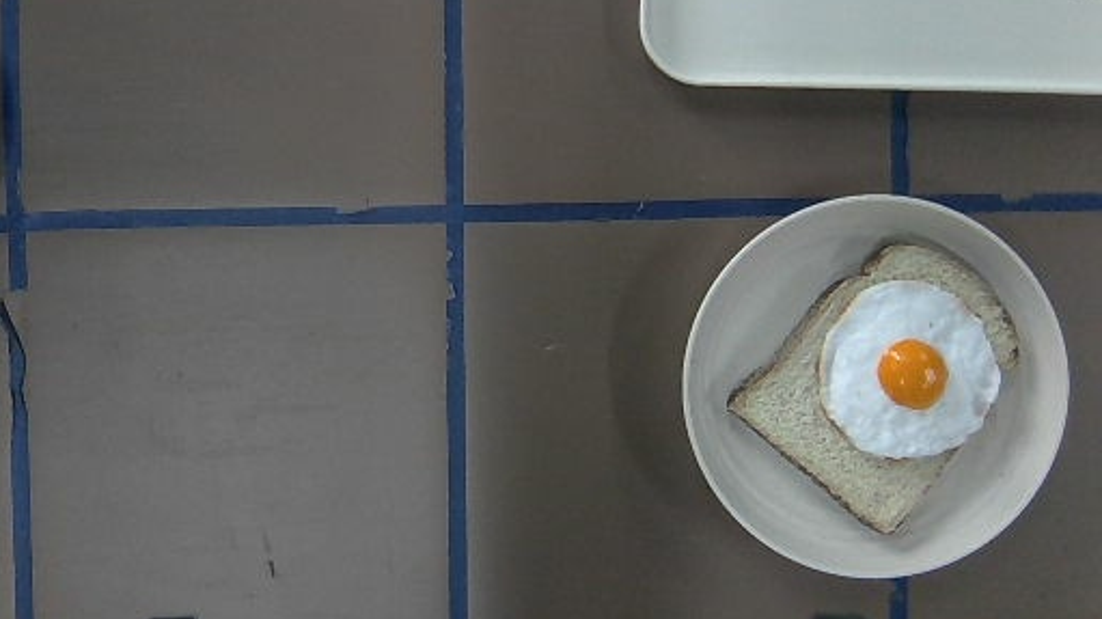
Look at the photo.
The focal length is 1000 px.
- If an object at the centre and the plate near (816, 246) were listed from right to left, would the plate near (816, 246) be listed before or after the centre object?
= before
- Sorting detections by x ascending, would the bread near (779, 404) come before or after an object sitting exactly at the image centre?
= after
